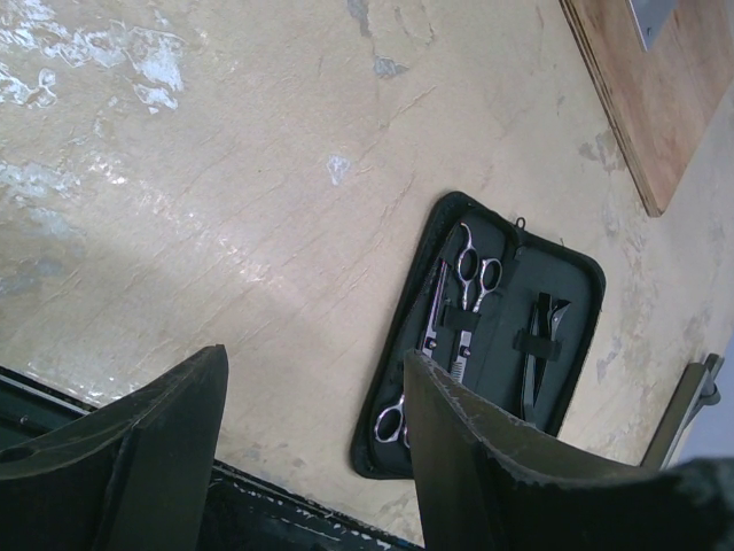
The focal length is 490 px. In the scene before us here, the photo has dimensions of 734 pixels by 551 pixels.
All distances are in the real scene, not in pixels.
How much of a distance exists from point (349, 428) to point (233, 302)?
0.129 metres

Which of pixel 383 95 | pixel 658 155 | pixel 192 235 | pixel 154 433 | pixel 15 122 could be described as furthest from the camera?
pixel 658 155

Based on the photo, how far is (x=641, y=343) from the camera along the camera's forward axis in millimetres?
613

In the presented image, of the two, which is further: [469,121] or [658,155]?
[658,155]

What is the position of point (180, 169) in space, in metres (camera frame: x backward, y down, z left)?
(-0.236, -0.052, 0.091)

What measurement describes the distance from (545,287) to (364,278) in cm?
17.9

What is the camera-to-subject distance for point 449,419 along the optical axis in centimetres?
9.2

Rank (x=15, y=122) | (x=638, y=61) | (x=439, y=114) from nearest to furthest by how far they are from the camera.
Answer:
(x=15, y=122), (x=439, y=114), (x=638, y=61)

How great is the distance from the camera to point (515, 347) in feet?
1.351

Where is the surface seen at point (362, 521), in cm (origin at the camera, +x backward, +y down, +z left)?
(-36.2, 18.2, 0.3)

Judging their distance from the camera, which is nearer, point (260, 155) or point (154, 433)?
point (154, 433)

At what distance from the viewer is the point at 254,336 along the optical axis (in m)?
0.278

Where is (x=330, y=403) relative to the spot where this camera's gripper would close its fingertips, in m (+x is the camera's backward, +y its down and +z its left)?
(-0.175, 0.059, 0.008)

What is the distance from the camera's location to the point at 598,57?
16.62 inches

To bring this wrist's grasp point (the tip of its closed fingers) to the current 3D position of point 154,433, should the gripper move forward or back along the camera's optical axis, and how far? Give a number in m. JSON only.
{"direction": "back", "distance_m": 0.063}

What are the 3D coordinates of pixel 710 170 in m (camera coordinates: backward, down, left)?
(-0.646, -0.133, -0.435)

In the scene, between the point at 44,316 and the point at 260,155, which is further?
the point at 260,155

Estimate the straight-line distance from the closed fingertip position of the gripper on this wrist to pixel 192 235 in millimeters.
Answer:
130

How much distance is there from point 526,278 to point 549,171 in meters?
0.095

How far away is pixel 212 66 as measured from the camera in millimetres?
237

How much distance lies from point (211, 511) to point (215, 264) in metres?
0.143

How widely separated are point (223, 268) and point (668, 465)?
0.693 meters

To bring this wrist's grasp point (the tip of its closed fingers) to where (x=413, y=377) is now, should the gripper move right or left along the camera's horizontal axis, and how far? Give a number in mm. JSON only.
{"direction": "right", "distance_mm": 28}

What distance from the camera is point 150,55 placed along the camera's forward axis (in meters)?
0.219

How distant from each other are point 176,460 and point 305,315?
20.1 centimetres

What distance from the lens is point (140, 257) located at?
0.231m

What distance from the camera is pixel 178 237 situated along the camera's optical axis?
0.791ft
